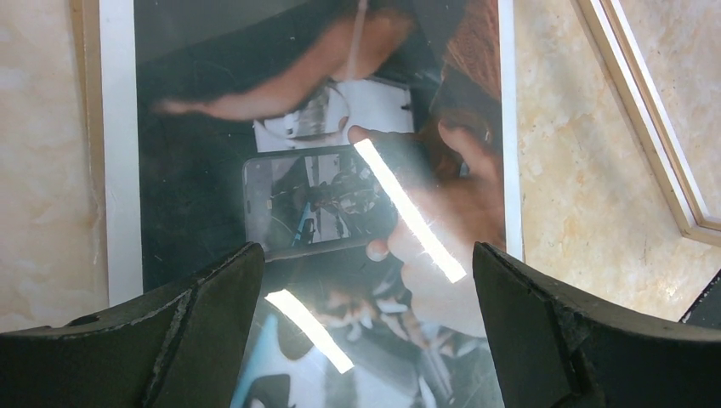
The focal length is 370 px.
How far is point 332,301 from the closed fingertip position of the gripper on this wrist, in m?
0.12

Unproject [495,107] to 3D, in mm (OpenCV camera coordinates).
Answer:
(108, -81, 307)

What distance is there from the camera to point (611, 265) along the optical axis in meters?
0.36

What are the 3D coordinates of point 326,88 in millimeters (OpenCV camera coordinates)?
(-28, -80, 254)

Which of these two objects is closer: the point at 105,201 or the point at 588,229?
the point at 105,201

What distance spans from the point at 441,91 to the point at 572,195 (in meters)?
0.17

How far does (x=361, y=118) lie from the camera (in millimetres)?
263

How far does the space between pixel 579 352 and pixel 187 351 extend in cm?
8.8

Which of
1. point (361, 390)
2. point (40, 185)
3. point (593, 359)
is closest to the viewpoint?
point (593, 359)

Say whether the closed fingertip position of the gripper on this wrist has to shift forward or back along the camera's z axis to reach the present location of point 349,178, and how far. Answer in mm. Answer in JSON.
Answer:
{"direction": "forward", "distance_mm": 110}

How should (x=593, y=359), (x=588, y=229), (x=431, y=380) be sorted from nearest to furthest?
(x=593, y=359) < (x=431, y=380) < (x=588, y=229)

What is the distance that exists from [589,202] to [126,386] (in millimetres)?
384

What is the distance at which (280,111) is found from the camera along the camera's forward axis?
242mm

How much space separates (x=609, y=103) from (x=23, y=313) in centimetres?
48.4

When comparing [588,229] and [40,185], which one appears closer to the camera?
[40,185]

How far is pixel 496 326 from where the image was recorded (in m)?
0.12

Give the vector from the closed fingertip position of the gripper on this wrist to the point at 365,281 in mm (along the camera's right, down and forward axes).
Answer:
(-1, 36, 113)

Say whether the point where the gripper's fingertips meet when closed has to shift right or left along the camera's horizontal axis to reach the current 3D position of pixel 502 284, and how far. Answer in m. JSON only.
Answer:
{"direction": "right", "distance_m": 0.043}

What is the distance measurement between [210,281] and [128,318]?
2.7 centimetres

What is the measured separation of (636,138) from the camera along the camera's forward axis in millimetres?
376

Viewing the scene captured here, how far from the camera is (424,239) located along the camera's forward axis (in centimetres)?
28.1

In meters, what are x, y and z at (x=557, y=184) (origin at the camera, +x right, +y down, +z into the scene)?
(0.175, -0.018, 0.335)

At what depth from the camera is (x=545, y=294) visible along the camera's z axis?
0.09 meters

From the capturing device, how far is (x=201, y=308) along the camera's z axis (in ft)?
0.31

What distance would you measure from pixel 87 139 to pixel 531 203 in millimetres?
328

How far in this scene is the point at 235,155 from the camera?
23.1cm
